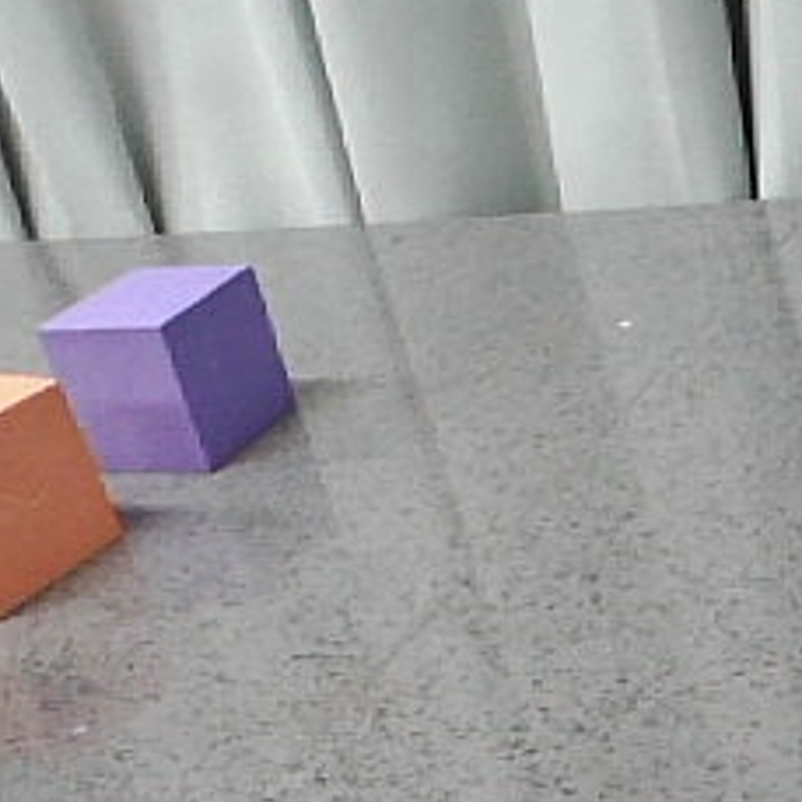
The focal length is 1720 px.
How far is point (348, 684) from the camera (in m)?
0.49
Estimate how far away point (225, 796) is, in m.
0.45
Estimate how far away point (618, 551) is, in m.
0.52
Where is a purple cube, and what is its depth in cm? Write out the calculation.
Position in the image: (166, 362)
Edges: (130, 275), (224, 463)
Size in the image = √((224 - 130)² + (463 - 275)²) = 210 px
Physical size ≈ 8.3 cm
Depth = focal length · physical size / size in the image = 1720 · 8.3 / 210 = 68.0 cm
